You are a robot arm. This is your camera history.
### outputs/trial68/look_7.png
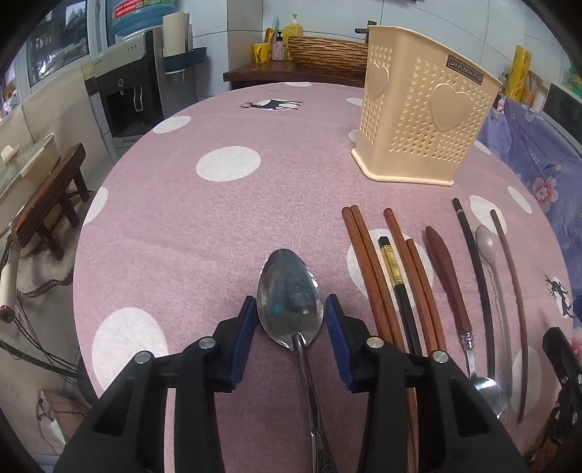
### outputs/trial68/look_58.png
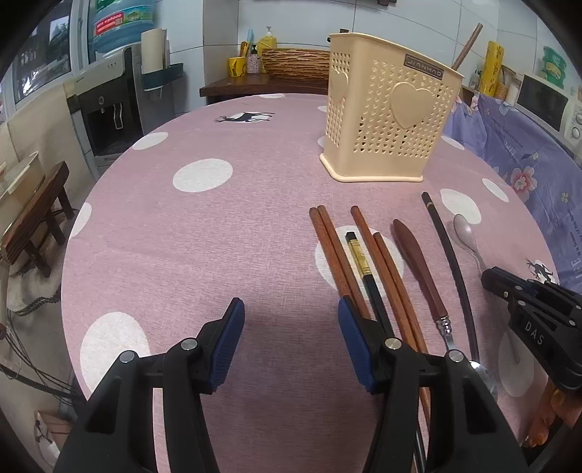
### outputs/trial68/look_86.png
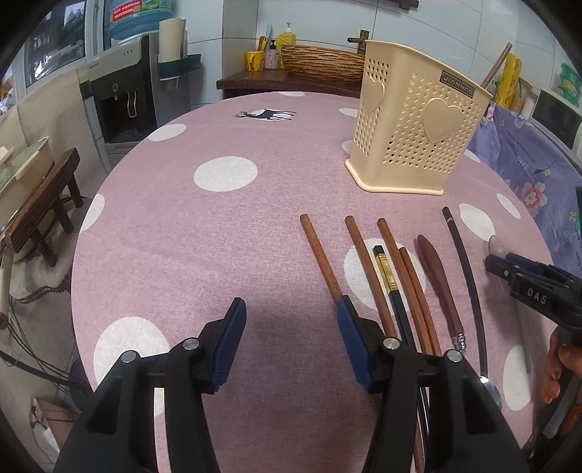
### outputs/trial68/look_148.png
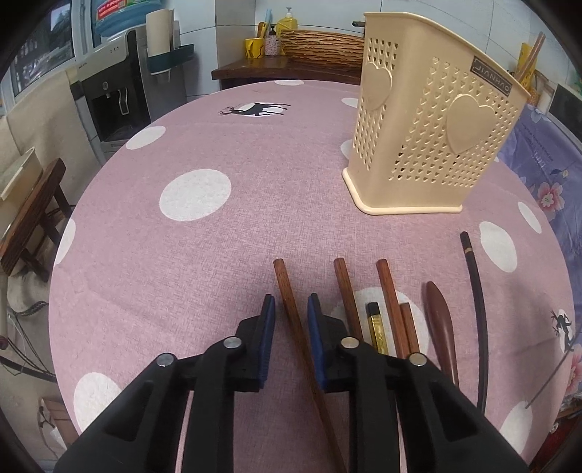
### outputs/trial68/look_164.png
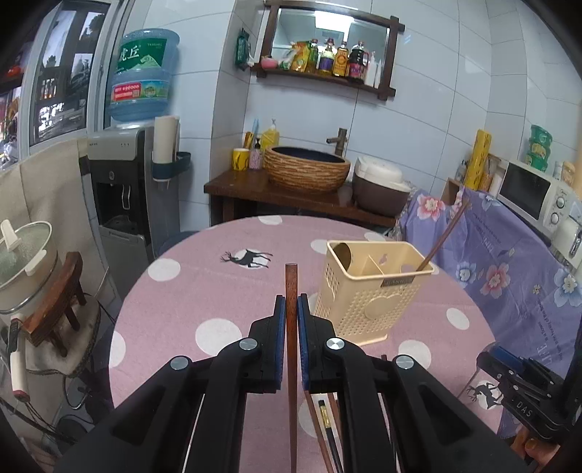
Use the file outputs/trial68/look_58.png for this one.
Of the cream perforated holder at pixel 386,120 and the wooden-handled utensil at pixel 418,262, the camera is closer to the wooden-handled utensil.
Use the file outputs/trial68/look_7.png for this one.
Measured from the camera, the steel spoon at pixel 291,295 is 12.0 centimeters away.
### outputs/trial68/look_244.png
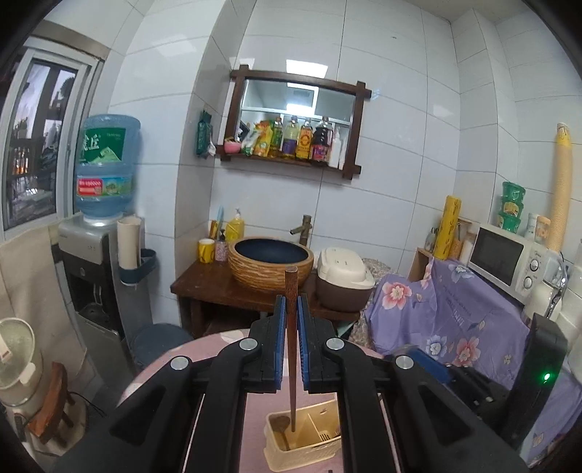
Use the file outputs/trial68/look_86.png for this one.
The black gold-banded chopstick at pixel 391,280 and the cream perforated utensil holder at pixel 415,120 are 14.4 centimeters apart.
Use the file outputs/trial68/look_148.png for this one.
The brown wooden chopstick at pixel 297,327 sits 12.0 centimeters from the camera.
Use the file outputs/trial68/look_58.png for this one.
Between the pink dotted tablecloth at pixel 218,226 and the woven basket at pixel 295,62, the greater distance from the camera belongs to the woven basket.
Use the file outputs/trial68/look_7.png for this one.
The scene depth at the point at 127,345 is 10.3 centimeters.
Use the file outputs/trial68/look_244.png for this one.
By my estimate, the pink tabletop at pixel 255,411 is 37.5 centimeters from the camera.
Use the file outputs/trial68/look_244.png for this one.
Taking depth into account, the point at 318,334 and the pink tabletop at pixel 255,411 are 44.1 centimeters apart.
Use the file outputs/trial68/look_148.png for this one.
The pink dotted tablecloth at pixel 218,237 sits 15.6 centimeters from the camera.
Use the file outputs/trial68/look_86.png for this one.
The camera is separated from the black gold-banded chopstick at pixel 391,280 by 14.8 centimeters.
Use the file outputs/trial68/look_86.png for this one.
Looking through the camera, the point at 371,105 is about 17.0 centimeters away.
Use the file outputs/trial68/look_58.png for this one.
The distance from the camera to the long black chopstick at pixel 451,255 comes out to 16.3 centimeters.
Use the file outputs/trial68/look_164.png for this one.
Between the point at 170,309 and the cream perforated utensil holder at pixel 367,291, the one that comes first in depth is the cream perforated utensil holder at pixel 367,291.
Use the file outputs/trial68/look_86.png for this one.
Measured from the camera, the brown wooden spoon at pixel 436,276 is 14.8 centimeters away.
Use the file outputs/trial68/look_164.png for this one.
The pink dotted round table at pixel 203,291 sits 36.5 centimeters from the camera.
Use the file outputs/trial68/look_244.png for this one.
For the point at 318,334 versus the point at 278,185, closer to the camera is the point at 318,334.
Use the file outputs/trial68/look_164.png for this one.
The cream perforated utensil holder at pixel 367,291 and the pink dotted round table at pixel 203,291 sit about 27.3 centimeters from each other.
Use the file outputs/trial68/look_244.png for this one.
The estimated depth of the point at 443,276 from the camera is 94.5 centimeters.
